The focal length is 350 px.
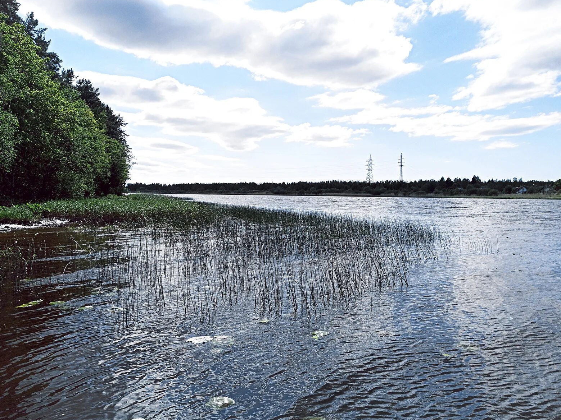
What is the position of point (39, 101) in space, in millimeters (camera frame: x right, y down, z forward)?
(-18887, -8443, 27220)

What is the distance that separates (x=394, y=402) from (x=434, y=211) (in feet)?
135

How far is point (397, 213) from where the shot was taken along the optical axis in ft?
119

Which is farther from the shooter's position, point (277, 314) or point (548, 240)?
point (548, 240)

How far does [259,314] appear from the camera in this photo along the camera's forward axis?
21.5ft

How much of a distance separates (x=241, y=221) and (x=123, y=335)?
17.7 m

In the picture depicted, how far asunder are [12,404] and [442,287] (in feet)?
27.8

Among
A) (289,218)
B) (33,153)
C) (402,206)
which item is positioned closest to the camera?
(289,218)

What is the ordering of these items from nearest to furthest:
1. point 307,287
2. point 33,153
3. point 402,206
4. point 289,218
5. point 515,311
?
point 515,311 → point 307,287 → point 289,218 → point 33,153 → point 402,206

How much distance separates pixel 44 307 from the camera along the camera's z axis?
648 cm

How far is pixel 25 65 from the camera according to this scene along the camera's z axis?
27.1m

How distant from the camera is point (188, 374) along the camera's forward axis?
413 centimetres

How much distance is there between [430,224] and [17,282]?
2300 centimetres

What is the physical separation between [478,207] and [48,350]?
188ft

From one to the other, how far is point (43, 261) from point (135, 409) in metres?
9.29

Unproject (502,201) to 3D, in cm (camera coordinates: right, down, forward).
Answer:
(4598, -172, 7382)

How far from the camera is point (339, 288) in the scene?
8264 mm

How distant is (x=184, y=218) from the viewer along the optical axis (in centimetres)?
2258

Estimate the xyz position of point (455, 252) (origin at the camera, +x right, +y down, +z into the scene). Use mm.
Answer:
(6899, 1700, 13939)

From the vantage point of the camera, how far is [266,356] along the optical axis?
471 cm

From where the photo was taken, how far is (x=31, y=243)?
13.0 meters
